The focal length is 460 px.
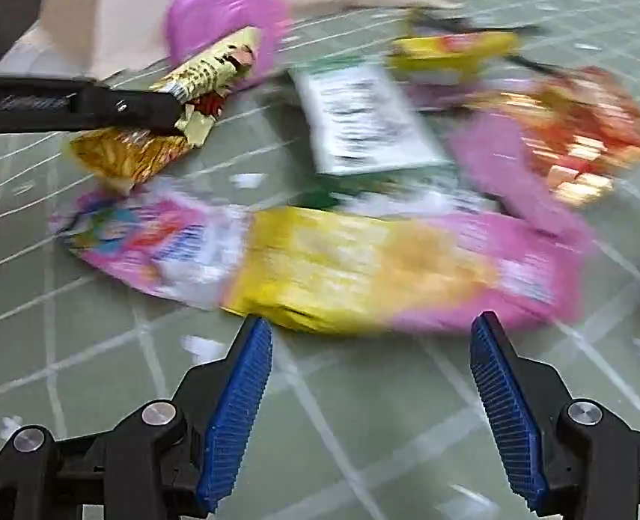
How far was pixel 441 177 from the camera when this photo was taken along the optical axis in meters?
0.197

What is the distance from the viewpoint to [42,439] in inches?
2.77

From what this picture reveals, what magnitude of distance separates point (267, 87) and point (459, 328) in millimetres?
239

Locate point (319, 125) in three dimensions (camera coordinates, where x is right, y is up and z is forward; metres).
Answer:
(-0.001, 0.066, 0.223)

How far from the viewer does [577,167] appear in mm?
196

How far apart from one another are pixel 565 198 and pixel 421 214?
0.233 feet

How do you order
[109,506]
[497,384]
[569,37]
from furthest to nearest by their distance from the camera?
1. [569,37]
2. [497,384]
3. [109,506]

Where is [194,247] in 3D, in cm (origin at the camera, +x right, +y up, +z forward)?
(-5.7, 0.5, 20.7)

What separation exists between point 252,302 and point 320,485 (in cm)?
7.6

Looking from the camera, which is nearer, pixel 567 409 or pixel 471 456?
pixel 567 409

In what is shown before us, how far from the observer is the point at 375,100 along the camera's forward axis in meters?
0.235

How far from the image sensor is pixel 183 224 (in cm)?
21.8

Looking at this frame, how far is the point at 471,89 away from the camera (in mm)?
257

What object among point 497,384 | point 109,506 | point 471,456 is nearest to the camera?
point 109,506

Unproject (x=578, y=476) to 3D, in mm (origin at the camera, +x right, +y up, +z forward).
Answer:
(41, -37, 61)

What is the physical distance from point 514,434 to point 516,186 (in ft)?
0.473

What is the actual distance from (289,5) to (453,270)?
1.196 ft

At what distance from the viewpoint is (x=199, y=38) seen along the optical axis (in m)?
0.297

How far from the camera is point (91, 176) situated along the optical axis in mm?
274

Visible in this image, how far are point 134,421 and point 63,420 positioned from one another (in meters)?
0.117

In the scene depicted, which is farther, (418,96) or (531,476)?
(418,96)

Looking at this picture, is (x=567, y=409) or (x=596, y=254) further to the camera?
(x=596, y=254)

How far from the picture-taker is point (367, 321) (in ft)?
0.535
